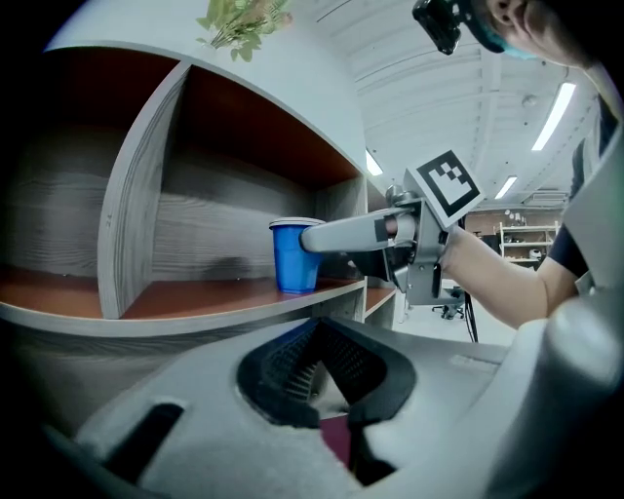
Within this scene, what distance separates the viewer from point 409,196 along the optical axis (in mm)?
127

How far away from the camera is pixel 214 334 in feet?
0.608

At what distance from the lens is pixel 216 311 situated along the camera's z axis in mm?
93

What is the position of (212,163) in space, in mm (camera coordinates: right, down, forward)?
(-163, -136, 187)

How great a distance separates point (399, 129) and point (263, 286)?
254.6 centimetres

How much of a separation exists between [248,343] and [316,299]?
104mm

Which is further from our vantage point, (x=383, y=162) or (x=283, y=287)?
(x=383, y=162)

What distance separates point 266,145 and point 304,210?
0.164m

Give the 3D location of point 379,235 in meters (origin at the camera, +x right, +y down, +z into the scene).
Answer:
(0.058, -0.011, 0.123)

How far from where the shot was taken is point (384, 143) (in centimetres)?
191.8

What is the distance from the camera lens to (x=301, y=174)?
27.8 cm

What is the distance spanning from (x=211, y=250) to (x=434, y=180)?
28.4cm

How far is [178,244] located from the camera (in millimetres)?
162

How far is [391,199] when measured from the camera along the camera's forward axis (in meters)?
0.164

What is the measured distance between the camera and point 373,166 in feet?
6.381

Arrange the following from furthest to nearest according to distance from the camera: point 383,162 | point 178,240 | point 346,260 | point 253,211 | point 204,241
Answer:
point 383,162, point 346,260, point 253,211, point 204,241, point 178,240

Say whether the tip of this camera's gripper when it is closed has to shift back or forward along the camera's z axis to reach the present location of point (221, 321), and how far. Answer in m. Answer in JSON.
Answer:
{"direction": "back", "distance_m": 0.020}

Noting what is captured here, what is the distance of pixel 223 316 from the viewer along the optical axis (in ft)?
0.302

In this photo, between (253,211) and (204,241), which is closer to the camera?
(204,241)

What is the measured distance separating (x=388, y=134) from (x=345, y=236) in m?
2.531

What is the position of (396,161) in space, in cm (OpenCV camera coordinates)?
(152.5, -162.5, 230.3)

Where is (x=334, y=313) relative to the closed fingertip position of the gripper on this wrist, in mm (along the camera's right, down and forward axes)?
(35, 84, 184)

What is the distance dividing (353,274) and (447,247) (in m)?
0.180

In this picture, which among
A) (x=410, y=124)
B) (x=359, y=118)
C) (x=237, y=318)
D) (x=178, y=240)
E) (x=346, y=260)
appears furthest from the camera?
(x=410, y=124)

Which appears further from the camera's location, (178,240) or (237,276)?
(237,276)

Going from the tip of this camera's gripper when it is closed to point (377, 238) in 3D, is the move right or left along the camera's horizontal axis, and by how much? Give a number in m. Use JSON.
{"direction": "right", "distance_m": 0.048}

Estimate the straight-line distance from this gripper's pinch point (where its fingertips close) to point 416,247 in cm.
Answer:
9.9
